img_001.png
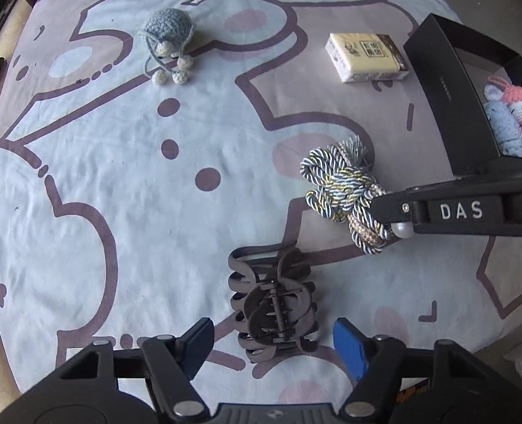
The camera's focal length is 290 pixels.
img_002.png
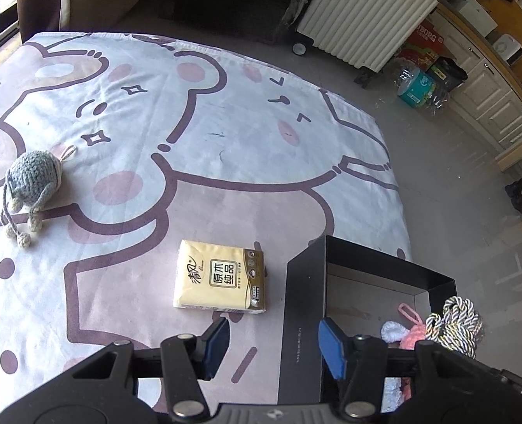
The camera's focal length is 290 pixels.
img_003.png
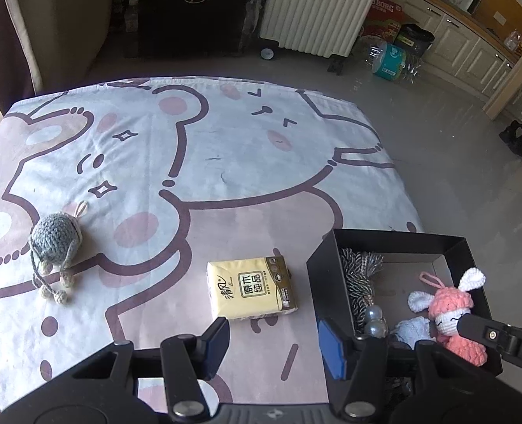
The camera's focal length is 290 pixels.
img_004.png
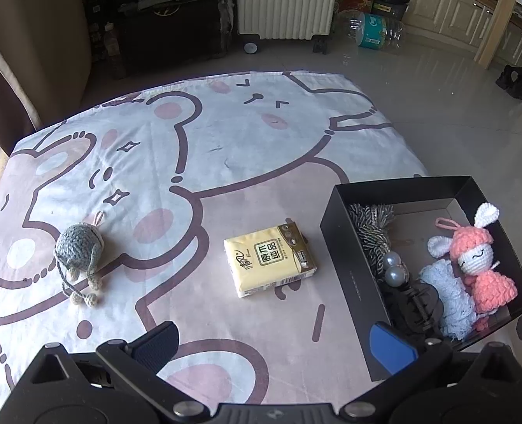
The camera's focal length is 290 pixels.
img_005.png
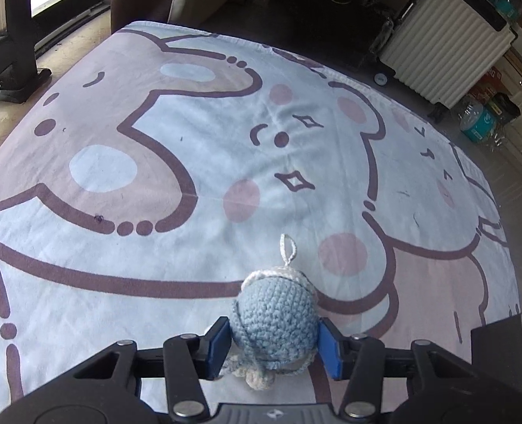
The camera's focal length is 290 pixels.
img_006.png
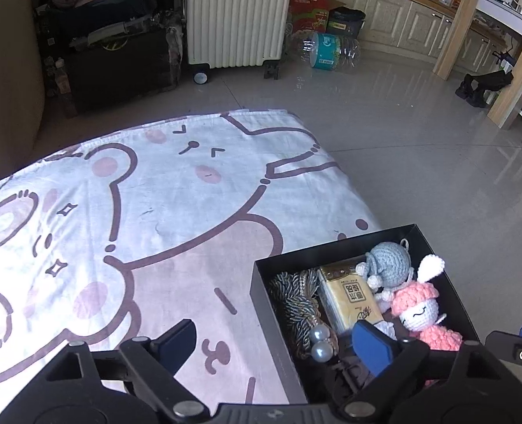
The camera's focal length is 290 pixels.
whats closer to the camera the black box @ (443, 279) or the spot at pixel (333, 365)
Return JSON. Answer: {"value": "spot at pixel (333, 365)"}
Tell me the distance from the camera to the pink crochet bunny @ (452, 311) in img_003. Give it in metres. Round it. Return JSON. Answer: {"value_m": 0.25}
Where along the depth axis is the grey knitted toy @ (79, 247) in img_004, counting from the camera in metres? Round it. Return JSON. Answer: {"value_m": 0.25}
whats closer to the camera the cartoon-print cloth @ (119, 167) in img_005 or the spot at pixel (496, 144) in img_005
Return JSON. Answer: {"value": "cartoon-print cloth @ (119, 167) in img_005"}
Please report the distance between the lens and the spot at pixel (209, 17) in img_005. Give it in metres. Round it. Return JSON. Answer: {"value_m": 0.76}
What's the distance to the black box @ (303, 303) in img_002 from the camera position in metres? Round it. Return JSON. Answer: {"value_m": 0.23}
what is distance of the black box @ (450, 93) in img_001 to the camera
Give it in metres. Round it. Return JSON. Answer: {"value_m": 0.23}
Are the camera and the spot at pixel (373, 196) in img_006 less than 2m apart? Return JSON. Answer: {"value": true}
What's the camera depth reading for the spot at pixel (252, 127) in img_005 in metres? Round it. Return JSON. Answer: {"value_m": 0.28}
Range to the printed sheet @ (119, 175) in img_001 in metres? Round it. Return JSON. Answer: {"value_m": 0.23}
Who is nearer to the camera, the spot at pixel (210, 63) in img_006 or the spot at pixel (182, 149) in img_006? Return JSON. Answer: {"value": "spot at pixel (182, 149) in img_006"}
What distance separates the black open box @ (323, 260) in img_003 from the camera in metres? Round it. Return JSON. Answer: {"value_m": 0.27}
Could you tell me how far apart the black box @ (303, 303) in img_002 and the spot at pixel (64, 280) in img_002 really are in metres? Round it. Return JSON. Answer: {"value_m": 0.21}
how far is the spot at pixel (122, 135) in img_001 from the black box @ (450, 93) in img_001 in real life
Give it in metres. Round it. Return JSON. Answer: {"value_m": 0.32}
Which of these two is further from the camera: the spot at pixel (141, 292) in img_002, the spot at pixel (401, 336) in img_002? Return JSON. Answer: {"value": "spot at pixel (401, 336) in img_002"}
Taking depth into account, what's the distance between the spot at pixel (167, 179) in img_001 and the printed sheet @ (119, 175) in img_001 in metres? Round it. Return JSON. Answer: {"value_m": 0.05}
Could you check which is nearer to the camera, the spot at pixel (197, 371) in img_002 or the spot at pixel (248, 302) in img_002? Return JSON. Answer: {"value": "spot at pixel (197, 371) in img_002"}
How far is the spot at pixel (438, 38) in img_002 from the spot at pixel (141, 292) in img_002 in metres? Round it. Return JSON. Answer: {"value_m": 1.53}
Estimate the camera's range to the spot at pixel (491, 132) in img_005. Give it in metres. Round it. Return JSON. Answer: {"value_m": 0.94}
